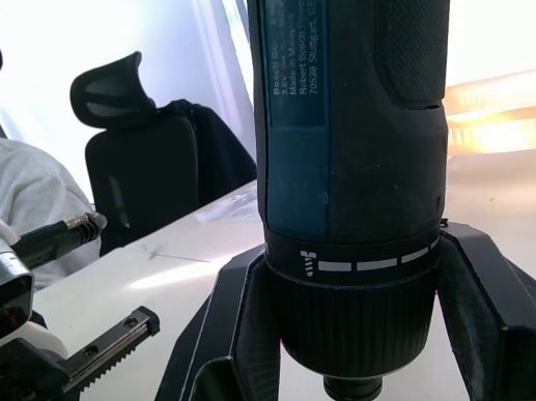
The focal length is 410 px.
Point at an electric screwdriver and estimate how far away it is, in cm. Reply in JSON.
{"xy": [348, 51], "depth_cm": 6.5}
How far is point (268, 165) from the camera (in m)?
0.078
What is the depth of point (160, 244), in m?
0.629
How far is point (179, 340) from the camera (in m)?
0.068
